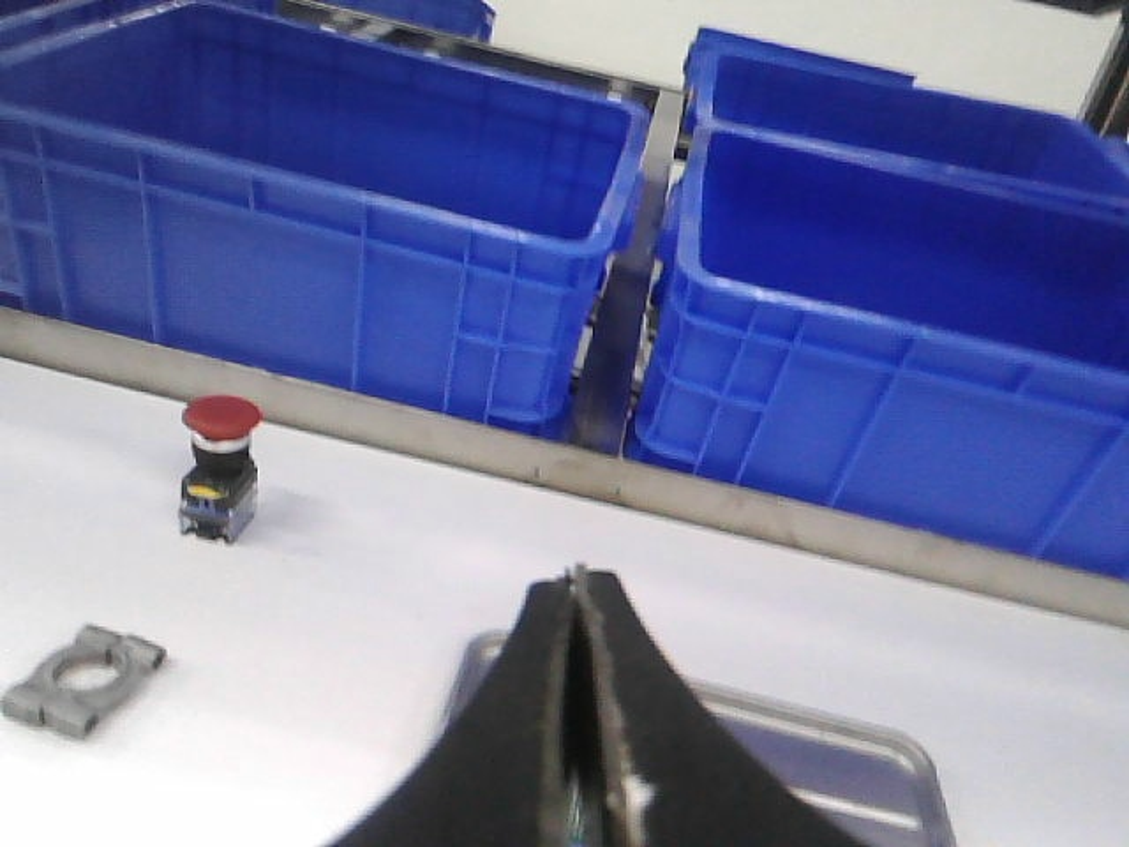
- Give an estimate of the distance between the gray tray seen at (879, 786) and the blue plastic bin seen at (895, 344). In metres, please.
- About 0.24 m
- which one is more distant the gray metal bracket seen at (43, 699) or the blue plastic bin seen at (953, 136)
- The blue plastic bin
